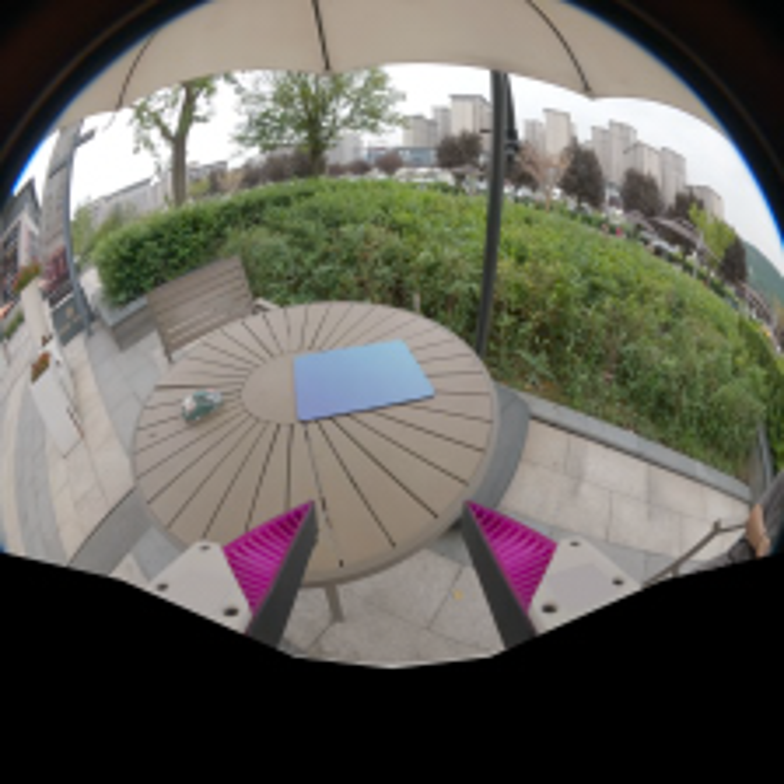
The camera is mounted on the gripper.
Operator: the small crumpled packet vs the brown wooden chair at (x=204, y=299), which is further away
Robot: The brown wooden chair
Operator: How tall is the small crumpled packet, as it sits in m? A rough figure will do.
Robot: 0.03 m
